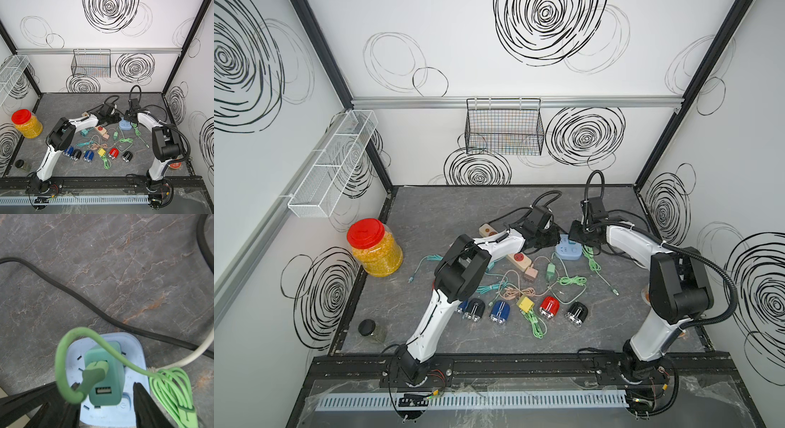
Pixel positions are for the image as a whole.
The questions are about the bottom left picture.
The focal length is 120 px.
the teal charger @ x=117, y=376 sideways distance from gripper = Right by 0.3 inches
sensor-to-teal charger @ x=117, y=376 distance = 3.5 inches
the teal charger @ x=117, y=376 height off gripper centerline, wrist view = Up by 0.5 inches
